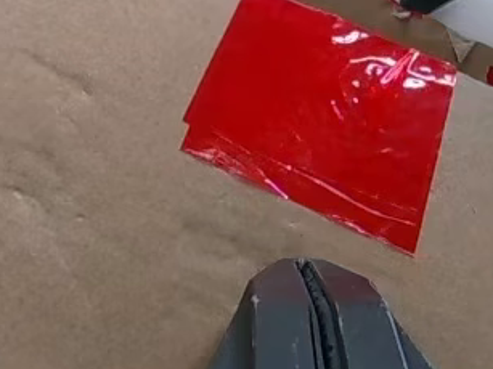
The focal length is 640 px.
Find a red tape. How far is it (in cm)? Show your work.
Location: (313, 108)
Endpoints: (209, 66), (435, 160)
Apparent size = sqrt((435 - 209)^2 + (160 - 66)^2) = 245 px
Real size ≈ 4.5 cm
Distance from the camera = focal length * real size / apparent size = 640 * 4.5 / 245 = 11.8 cm
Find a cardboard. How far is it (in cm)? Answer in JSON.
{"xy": [2, 223], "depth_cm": 9.8}
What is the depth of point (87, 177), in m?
0.105
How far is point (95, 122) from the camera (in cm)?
10.9
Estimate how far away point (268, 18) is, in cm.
12.4
